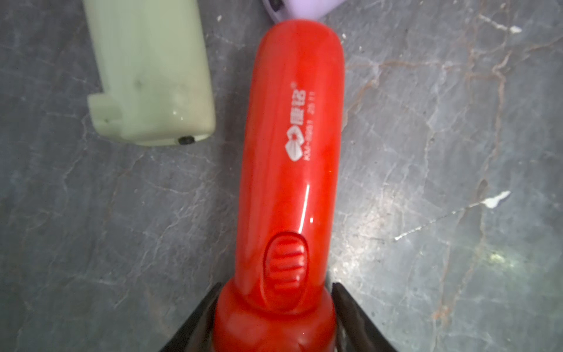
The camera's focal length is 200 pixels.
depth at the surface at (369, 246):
10.2 centimetres
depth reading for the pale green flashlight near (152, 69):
6.3 centimetres
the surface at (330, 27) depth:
9.8 centimetres
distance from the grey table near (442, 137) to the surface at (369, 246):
6.6 centimetres
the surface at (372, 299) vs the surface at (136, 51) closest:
The surface at (136, 51)
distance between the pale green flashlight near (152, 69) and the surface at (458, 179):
14.5 centimetres
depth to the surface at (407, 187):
10.3 centimetres
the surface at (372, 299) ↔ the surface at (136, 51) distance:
14.0 centimetres
